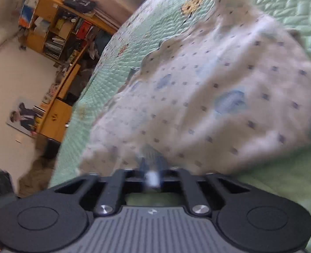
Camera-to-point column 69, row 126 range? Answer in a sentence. In this image, the depth of point column 69, row 126 is roughly 0.853 m.
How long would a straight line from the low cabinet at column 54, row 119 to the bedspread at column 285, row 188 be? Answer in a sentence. The distance from the low cabinet at column 54, row 119 to the bedspread at column 285, row 188 is 1.679 m.
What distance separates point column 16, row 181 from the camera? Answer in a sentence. The camera is separated from point column 16, row 181 by 1.242 m.
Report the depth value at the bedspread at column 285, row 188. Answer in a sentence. The depth of the bedspread at column 285, row 188 is 0.069 m.
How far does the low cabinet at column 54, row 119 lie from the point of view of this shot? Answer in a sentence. The low cabinet at column 54, row 119 sits 1.377 m from the camera.
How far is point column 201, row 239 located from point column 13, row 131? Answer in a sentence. From point column 201, row 239 to point column 13, row 131 it is 2.149 m.
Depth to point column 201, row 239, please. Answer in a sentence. Judging by eye, point column 201, row 239 is 0.042 m from the camera.
